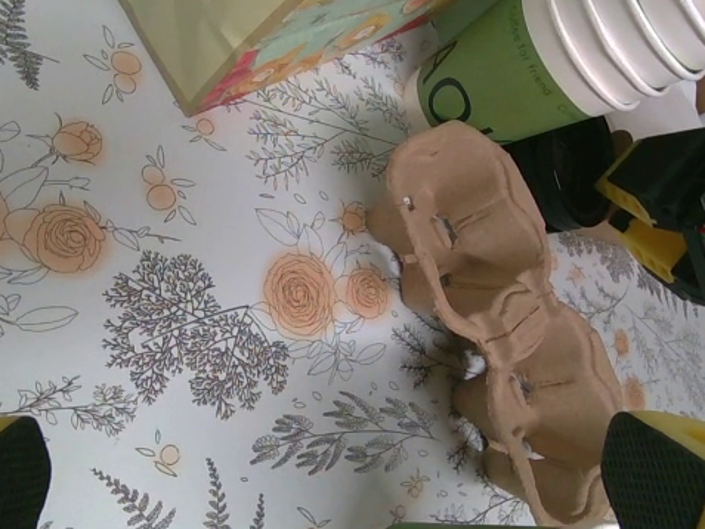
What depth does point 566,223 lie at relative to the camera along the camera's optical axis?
0.364 m

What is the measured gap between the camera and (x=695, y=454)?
7.8 centimetres

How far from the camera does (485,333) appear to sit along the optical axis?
0.953ft

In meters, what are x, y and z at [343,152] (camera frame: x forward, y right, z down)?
(0.309, -0.005, -0.060)

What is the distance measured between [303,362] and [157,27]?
0.525ft

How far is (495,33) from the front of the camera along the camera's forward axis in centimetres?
28.3

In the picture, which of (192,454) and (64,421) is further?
(192,454)

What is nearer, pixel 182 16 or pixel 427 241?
pixel 182 16

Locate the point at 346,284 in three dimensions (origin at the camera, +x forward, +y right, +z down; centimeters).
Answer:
(29.0, -0.3, 1.0)

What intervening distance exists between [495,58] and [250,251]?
15.6 centimetres

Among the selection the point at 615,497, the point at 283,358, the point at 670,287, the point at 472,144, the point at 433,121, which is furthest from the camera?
the point at 670,287

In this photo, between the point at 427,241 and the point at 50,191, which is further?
the point at 427,241

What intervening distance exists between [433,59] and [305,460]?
22.3cm

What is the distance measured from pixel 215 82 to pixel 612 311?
356mm

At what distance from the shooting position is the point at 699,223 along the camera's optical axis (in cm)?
30.5

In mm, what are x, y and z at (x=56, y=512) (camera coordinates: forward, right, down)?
(189, -99, 83)

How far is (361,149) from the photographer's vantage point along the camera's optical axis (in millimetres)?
318

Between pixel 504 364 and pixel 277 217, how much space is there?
5.27 inches

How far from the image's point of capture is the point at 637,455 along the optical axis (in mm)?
90

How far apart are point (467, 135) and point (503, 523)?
21.0 centimetres

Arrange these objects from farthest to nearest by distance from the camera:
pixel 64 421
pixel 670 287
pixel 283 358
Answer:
pixel 670 287, pixel 283 358, pixel 64 421

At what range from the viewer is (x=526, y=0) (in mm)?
265

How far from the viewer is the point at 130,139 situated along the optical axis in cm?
23.2
